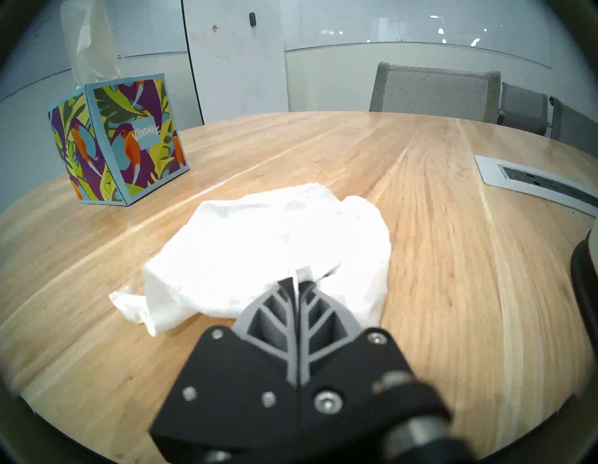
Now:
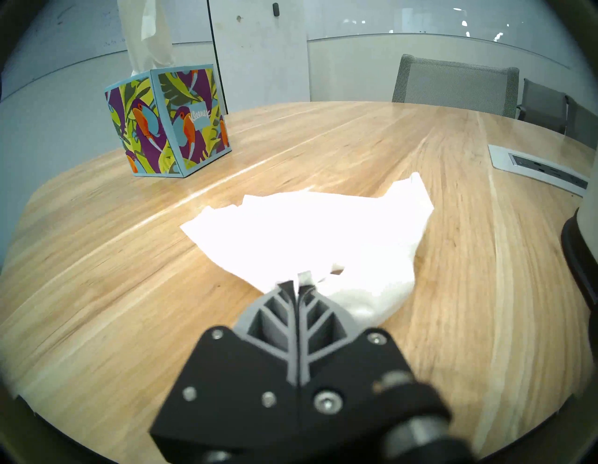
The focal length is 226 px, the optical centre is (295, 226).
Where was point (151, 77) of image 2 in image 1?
[86, 92]
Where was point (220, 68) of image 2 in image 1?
[196, 79]
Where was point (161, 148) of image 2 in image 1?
[100, 173]
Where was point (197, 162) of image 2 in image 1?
[144, 186]
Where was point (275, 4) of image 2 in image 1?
[251, 13]
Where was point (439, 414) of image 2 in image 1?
on the gripper
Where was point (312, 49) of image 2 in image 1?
[290, 59]
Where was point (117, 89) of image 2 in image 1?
[57, 108]
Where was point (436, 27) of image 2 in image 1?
[413, 34]
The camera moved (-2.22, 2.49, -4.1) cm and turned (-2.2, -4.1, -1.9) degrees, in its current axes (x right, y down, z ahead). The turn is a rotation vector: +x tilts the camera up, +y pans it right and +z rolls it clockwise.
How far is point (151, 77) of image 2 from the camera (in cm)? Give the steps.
Same point in image 1: (86, 92)
Lens distortion: too large to triangulate
Depth ≈ 21.3 cm
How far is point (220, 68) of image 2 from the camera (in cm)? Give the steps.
Same point in image 1: (196, 79)
Lens distortion: too large to triangulate
Depth ≈ 167.6 cm
